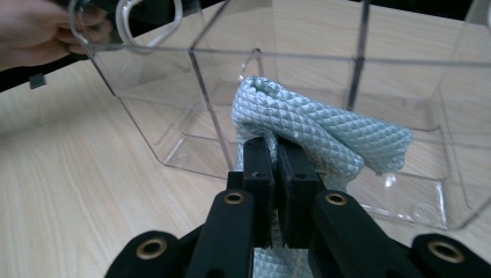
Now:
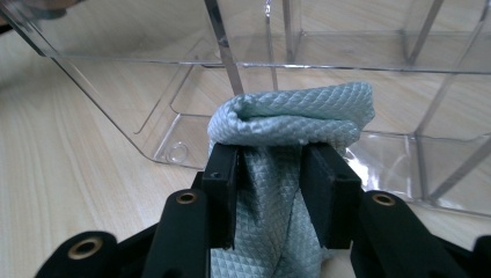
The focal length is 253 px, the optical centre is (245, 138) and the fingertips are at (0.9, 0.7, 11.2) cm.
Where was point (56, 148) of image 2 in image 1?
[64, 186]
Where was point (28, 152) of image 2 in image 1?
[40, 190]
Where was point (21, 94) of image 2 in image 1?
[30, 142]
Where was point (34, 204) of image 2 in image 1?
[48, 231]
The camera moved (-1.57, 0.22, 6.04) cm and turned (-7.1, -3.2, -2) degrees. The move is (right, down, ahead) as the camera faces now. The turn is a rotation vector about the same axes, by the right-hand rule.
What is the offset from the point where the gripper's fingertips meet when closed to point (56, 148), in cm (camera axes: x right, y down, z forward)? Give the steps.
Same point in image 1: (64, 186)
Lens distortion: small
Corrected for the turn = (64, 186) rotated by (7.1, 3.2, 2) degrees = (86, 147)
Parallax in x = 86 − 56 = 30 px
Pixels from centre = 86 − 245 = -159 px
Depth = (focal length × move right − pixels from centre × move ahead) ÷ parallax = (253 × (-1.57) − (-159) × 6.04) ÷ 30 = (-397.21 − (-960.36)) ÷ 30 = 563.15 ÷ 30 = 18.8 cm
Right of the camera ≈ -14.2 cm
Down from the camera ≈ 0.8 cm
Offset = (right, down, depth) − fingertips = (-14.2, 0.8, 18.8) − (0.9, 0.7, 11.2) = (-15.1, 0.1, 7.6) cm
Between the fingers? no
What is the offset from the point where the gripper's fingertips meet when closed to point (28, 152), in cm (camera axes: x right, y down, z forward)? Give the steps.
Same point in image 1: (40, 190)
Lens distortion: small
Corrected for the turn = (40, 190) rotated by (7.1, 3.2, 2) degrees = (64, 150)
Parallax in x = 64 − 28 = 36 px
Pixels from centre = 64 − 245 = -181 px
Depth = (focal length × move right − pixels from centre × move ahead) ÷ parallax = (253 × (-1.57) − (-181) × 6.04) ÷ 36 = (-397.21 − (-1093.24)) ÷ 36 = 696.03 ÷ 36 = 19.3 cm
Right of the camera ≈ -16.8 cm
Down from the camera ≈ 1.0 cm
Offset = (right, down, depth) − fingertips = (-16.8, 1.0, 19.3) − (0.9, 0.7, 11.2) = (-17.7, 0.3, 8.1) cm
Between the fingers? no
